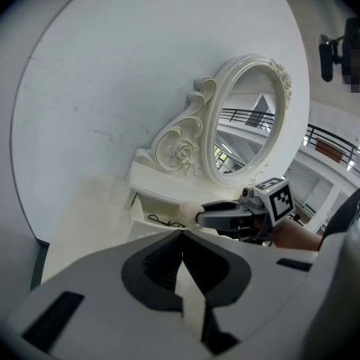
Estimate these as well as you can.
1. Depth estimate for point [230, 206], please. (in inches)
8.7 inches.
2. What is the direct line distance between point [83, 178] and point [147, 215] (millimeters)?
219 millimeters.
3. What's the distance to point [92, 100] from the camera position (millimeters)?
192 millimeters.
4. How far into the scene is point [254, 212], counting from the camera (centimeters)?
16.1 centimeters.
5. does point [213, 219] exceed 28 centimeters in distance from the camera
No.
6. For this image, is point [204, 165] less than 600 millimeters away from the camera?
Yes.
